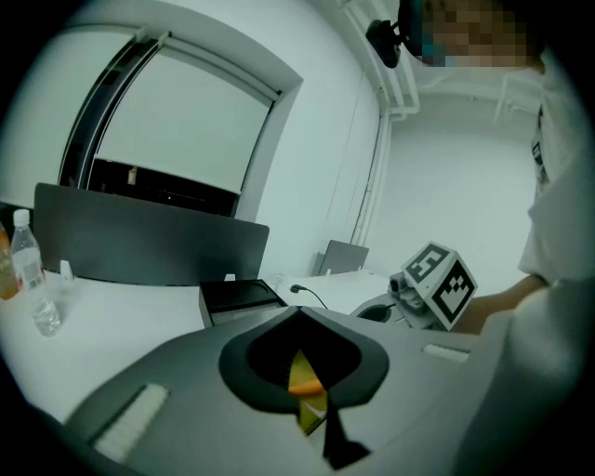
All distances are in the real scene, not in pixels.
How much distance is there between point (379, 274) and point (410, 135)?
5.814ft

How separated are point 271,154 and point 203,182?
1.080 feet

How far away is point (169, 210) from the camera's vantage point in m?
0.288

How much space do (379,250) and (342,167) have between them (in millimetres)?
1022

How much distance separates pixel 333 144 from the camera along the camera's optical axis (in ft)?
2.529

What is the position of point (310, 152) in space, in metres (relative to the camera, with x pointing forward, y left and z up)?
(0.656, -0.061, 0.440)

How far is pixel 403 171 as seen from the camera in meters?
1.310

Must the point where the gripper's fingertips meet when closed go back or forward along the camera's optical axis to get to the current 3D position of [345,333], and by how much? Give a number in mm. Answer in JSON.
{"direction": "back", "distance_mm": 48}

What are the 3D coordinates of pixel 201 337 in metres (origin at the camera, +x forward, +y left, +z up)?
(0.049, 0.045, -0.046)

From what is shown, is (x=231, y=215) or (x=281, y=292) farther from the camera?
(x=231, y=215)

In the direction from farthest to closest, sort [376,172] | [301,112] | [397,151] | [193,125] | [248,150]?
[397,151], [376,172], [248,150], [301,112], [193,125]

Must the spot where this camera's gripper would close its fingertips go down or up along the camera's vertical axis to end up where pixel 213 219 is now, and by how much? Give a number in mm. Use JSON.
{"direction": "up", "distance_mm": 105}

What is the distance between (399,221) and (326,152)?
44.91 inches

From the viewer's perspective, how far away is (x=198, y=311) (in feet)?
0.996

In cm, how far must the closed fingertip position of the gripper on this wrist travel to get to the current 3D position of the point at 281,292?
43.3

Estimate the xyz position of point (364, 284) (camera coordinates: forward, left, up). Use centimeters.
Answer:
(96.7, -50.1, -35.2)

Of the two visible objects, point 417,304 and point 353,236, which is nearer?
point 417,304

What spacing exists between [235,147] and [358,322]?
2.556 feet

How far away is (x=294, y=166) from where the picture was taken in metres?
0.613

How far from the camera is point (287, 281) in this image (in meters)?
0.599

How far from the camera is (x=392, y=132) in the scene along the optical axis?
1.380 meters

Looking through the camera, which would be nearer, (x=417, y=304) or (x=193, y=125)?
(x=417, y=304)

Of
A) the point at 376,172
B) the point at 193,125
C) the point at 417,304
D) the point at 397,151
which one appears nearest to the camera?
the point at 417,304

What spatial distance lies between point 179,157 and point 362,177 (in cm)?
133.7

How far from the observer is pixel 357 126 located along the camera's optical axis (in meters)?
0.927

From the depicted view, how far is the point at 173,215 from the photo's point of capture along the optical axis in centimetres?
29.8

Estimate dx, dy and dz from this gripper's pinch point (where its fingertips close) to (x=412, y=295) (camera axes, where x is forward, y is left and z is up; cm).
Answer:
(3.0, -13.5, -1.9)
